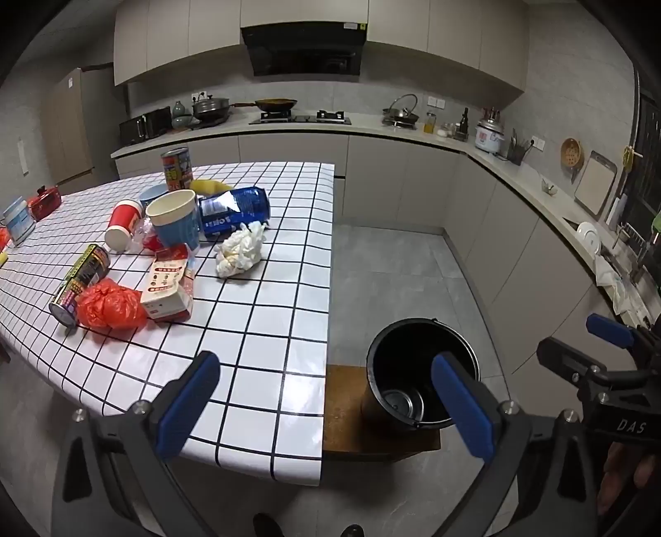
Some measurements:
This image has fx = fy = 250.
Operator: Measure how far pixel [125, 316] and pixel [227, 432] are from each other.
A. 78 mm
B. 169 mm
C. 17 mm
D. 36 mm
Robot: B. 169 mm
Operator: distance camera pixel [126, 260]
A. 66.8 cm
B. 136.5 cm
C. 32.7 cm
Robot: C. 32.7 cm
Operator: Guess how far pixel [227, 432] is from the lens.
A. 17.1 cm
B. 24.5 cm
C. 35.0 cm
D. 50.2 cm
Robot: A. 17.1 cm
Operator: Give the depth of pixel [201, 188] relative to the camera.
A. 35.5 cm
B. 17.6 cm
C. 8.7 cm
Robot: A. 35.5 cm
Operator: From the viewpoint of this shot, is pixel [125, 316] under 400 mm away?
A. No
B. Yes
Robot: B. Yes
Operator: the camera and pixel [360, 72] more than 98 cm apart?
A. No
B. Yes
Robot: B. Yes
